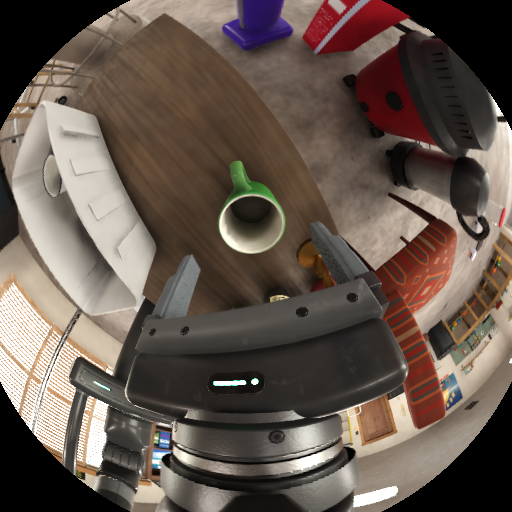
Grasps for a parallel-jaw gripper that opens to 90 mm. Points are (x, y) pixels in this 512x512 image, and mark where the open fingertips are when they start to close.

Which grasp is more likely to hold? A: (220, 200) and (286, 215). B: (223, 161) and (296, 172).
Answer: A

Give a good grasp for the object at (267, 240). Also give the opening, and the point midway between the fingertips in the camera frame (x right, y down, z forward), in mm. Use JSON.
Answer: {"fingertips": [[220, 200], [286, 215]], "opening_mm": 90, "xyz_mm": [-2, -63, 216]}

